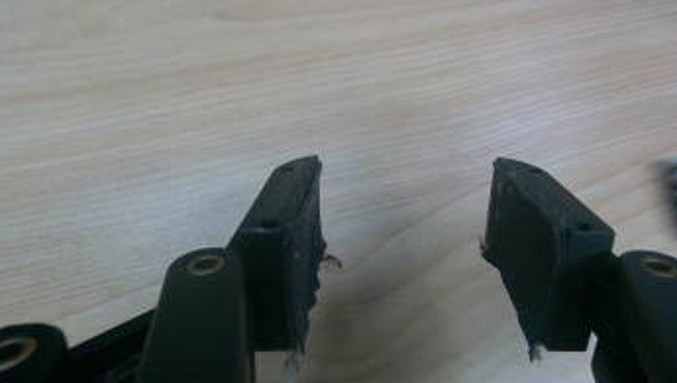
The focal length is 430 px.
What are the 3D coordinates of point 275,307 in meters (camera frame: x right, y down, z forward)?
(-0.011, 0.021, 0.078)

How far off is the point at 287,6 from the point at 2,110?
10.5 centimetres

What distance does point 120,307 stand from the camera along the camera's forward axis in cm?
12.5

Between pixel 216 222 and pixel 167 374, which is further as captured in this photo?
pixel 216 222

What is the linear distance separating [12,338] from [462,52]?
0.152 m

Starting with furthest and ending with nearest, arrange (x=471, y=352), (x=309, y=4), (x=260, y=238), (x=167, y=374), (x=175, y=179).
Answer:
(x=309, y=4), (x=175, y=179), (x=471, y=352), (x=260, y=238), (x=167, y=374)

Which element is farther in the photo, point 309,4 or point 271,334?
point 309,4

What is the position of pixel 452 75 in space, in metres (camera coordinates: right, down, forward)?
(0.042, -0.043, 0.154)

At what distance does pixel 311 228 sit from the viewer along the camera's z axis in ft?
0.311

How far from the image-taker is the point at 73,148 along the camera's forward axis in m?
0.145

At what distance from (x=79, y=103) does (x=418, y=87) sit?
0.119 metres

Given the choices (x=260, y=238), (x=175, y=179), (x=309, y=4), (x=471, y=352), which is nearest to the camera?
(x=260, y=238)

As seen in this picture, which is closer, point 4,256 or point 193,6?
point 4,256

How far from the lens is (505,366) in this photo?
0.383ft

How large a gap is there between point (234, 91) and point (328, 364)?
0.096 m

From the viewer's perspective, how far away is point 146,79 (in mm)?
155

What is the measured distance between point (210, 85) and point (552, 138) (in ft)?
0.399

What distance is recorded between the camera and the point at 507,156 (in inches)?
5.55

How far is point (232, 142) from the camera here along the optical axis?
0.145m

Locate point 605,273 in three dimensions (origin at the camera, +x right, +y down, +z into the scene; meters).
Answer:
(0.047, 0.015, 0.073)

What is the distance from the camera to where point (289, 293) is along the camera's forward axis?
7.8 centimetres

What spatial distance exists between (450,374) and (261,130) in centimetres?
9.5

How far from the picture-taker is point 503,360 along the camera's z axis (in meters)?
0.117
